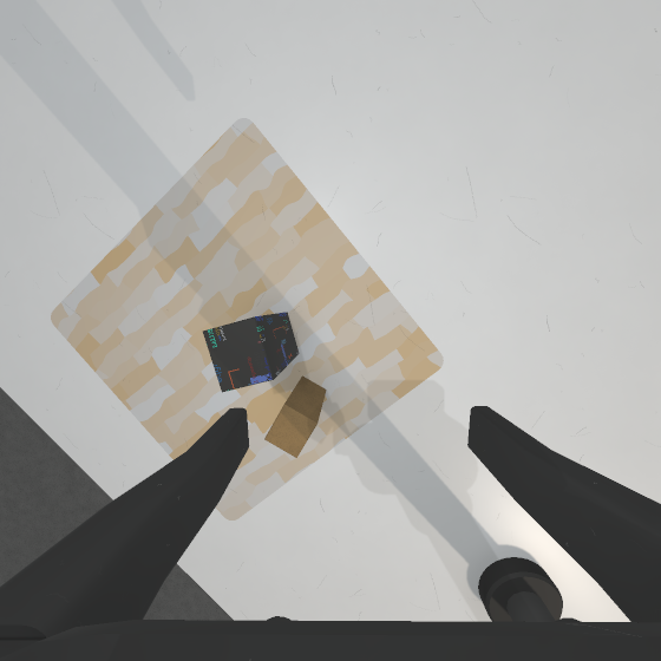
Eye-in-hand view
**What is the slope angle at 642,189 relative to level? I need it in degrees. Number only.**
0

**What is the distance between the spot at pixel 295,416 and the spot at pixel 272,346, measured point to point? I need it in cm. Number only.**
6.6

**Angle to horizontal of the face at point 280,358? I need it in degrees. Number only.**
90

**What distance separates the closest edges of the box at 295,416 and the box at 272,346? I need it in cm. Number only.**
2.8

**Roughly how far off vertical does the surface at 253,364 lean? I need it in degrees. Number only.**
90

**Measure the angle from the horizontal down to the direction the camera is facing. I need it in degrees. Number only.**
82

